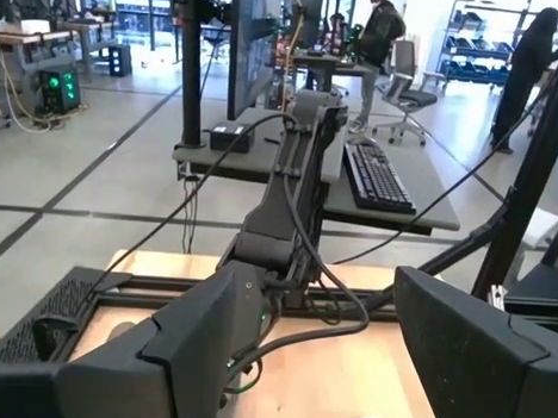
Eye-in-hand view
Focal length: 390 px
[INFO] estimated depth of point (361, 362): 0.66m
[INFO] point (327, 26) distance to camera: 3.65m
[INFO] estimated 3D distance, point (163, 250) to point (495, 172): 3.23m
